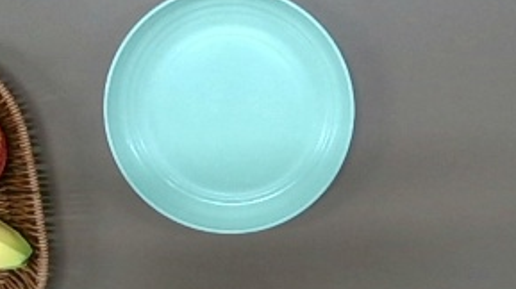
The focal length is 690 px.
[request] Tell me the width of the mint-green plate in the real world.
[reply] Approximately 198 millimeters.
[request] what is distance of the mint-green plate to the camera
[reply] Approximately 564 millimeters.
